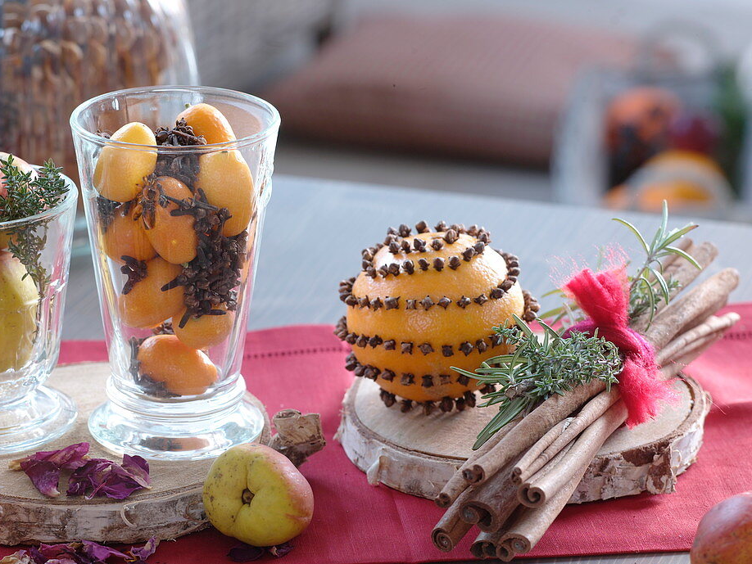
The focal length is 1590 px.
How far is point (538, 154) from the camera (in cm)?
153.1
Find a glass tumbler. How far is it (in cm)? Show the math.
Position in the image: (176, 259)
Edge pixels: (176, 87), (176, 457)
Size in pixels = 457 - 87 = 370 px
Real size ≈ 14.2 cm
Distance from the camera = focal length × real size / size in pixels = 1590 × 14.2 / 370 = 61.0 cm
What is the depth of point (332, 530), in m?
0.61
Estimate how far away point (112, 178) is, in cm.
58.8
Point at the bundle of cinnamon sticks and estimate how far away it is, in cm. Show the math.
Position in the image: (572, 426)
Edge pixels: (450, 548), (731, 270)
Size in pixels = √((731 - 450)² + (548 - 270)²) = 395 px
Real size ≈ 14.9 cm
Distance from the camera = focal length × real size / size in pixels = 1590 × 14.9 / 395 = 60.0 cm
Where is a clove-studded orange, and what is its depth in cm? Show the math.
Position in the image: (429, 313)
Edge pixels: (377, 384), (489, 234)
Size in pixels = √((489 - 377)² + (384 - 234)²) = 187 px
Real size ≈ 7.5 cm
Distance from the camera = focal length × real size / size in pixels = 1590 × 7.5 / 187 = 63.8 cm
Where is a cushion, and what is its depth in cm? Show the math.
Position in the image: (446, 84)
Edge pixels: (269, 98), (632, 60)
Size in pixels = √((632 - 269)² + (98 - 60)²) = 365 px
Real size ≈ 35.5 cm
Distance from the camera = focal length × real size / size in pixels = 1590 × 35.5 / 365 = 154.6 cm
